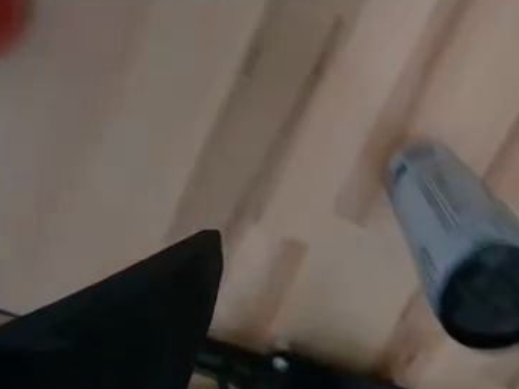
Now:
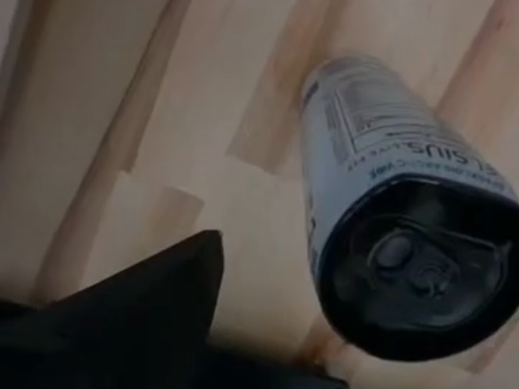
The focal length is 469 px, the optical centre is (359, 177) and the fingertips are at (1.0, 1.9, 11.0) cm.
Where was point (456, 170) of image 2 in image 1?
[517, 239]
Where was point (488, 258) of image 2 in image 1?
out of view
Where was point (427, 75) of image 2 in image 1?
[477, 153]
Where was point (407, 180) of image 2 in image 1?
[492, 244]
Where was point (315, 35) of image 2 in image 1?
[398, 124]
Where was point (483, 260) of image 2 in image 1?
out of view
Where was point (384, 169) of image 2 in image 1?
[477, 236]
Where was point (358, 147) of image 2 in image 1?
[458, 222]
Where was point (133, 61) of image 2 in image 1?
[267, 147]
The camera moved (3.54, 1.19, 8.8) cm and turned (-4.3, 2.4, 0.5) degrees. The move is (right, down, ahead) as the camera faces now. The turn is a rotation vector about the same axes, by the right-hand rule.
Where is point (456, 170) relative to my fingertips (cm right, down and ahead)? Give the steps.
Match in image 1: (517, 239)
Lens distortion: small
Without the rotation = (517, 239) rotated by (4.3, -2.4, -0.5) degrees = (495, 202)
Shift in x = 495 - 456 = 39 px
Pixels from centre = 495 - 359 = 136 px
Depth = (focal length * move right - pixels from centre * move ahead) / shift = (469 * 3.54 - 136 * 8.8) / 39 = (1660.26 - 1196.8) / 39 = 463.46 / 39 = 11.9 cm
Right of the camera = (x - centre x) * depth / focal length = (456 - 359) * 11.9 / 469 = 2.5 cm
Down from the camera = (y - centre y) * depth / focal length = (170 - 177) * 11.9 / 469 = -0.2 cm
From the fingertips = (right, down, depth) - fingertips = (2.5, -0.2, 11.9) - (1.0, 1.9, 11.0) = (1.5, -2.1, 0.9) cm
Would the fingertips close on that exact spot? no
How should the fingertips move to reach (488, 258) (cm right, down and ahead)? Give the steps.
Match in image 1: out of view, so can't triangulate
Estimated depth ~ 11.5 cm
Right of the camera = (x - centre x) * depth / focal length = (488 - 359) * 11.5 / 469 = 3.2 cm
Down from the camera = (y - centre y) * depth / focal length = (258 - 177) * 11.5 / 469 = 2.0 cm
From the fingertips = (right, down, depth) - fingertips = (3.2, 2.0, 11.5) - (1.0, 1.9, 11.0) = (2.2, 0.1, 0.5) cm
Would the fingertips close on that exact spot? maybe
